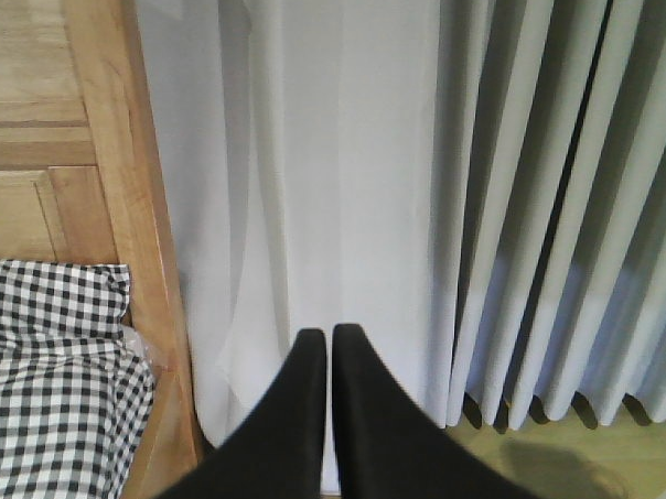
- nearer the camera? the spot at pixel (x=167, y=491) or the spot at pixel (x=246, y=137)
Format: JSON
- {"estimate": "spot at pixel (x=167, y=491)"}
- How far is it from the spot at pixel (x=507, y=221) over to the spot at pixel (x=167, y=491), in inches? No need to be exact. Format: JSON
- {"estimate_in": 42}
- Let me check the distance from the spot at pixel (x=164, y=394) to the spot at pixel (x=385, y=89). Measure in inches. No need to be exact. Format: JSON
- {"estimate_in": 22}
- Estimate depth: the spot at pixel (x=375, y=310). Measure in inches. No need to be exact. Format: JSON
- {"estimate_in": 36}
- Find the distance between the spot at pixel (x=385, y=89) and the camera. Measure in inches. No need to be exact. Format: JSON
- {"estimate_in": 30}
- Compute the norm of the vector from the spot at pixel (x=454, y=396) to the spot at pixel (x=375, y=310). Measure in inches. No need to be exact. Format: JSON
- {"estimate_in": 16}
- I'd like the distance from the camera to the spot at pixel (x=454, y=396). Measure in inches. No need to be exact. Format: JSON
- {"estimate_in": 48}
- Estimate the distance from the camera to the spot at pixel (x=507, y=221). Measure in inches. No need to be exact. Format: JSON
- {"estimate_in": 42}
